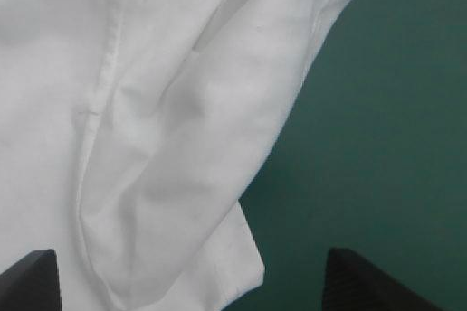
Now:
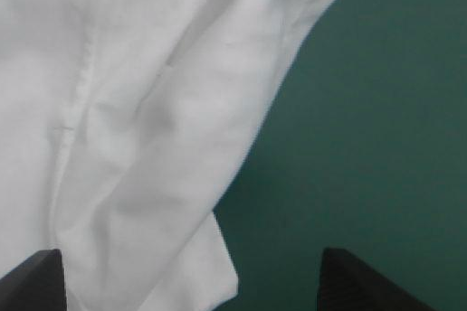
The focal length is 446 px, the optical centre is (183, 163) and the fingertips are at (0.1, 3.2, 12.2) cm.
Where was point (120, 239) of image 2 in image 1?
[147, 224]
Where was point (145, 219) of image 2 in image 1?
[172, 205]
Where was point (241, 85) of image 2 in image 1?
[271, 70]
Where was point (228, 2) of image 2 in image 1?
out of view
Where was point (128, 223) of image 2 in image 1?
[154, 209]
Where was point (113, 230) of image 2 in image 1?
[140, 216]
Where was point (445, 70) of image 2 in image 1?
out of view
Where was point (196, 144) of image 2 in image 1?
[225, 130]
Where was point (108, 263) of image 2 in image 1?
[134, 248]
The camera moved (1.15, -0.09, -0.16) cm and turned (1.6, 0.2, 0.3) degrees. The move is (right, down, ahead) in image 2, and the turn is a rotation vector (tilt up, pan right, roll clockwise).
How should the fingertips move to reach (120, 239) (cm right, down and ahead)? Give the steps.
In image 1: (147, 224)
Lens distortion: small
With the camera's turn undone = (147, 224) rotated by (-1.6, -0.2, -0.3) degrees = (146, 237)
Shift in x = 146 − 120 = 26 px
Pixels from centre = 146 − 183 = -37 px
Depth = (focal length × move right − pixels from centre × move ahead) / shift = (446 × 1.15 − (-37) × (-0.16)) / 26 = (512.9 − 5.92) / 26 = 506.98 / 26 = 19.5 cm
Right of the camera = (x − centre x) × depth / focal length = (120 − 183) × 19.5 / 446 = -2.8 cm
Down from the camera = (y − centre y) × depth / focal length = (239 − 163) × 19.5 / 446 = 3.3 cm
From the fingertips = (right, down, depth) − fingertips = (-2.8, 3.3, 19.5) − (0.1, 3.2, 12.2) = (-2.9, 0.1, 7.3) cm
Between the fingers? no
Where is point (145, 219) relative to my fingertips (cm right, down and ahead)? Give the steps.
In image 1: (172, 205)
Lens distortion: small
With the camera's turn undone = (172, 205) rotated by (-1.6, -0.2, -0.3) degrees = (171, 218)
Shift in x = 171 − 145 = 26 px
Pixels from centre = 171 − 183 = -12 px
Depth = (focal length × move right − pixels from centre × move ahead) / shift = (446 × 1.15 − (-12) × (-0.16)) / 26 = (512.9 − 1.92) / 26 = 510.98 / 26 = 19.7 cm
Right of the camera = (x − centre x) × depth / focal length = (145 − 183) × 19.7 / 446 = -1.7 cm
Down from the camera = (y − centre y) × depth / focal length = (219 − 163) × 19.7 / 446 = 2.5 cm
From the fingertips = (right, down, depth) − fingertips = (-1.7, 2.5, 19.7) − (0.1, 3.2, 12.2) = (-1.8, -0.7, 7.5) cm
Between the fingers? no
